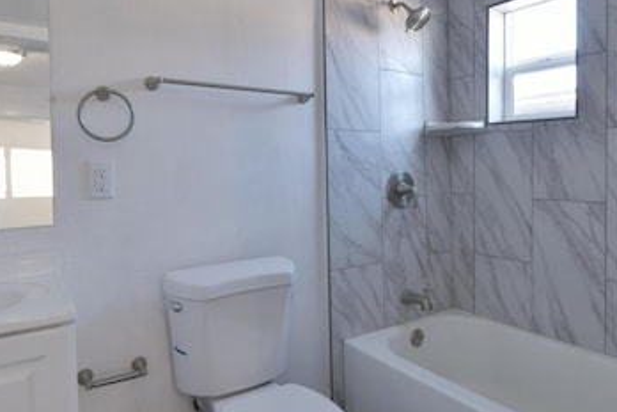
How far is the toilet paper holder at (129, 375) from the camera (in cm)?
148.7
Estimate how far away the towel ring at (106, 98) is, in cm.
148.2
